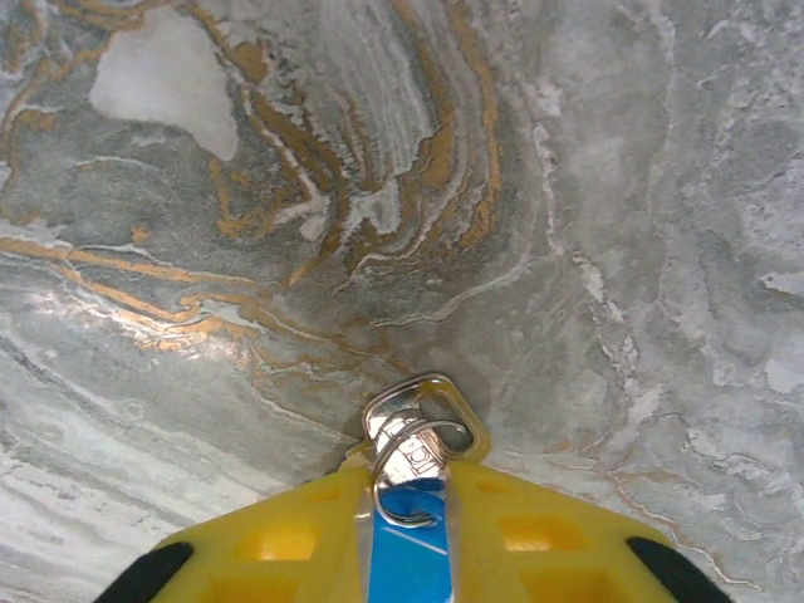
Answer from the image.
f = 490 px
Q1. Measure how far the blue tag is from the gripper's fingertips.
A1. 0.020 m.

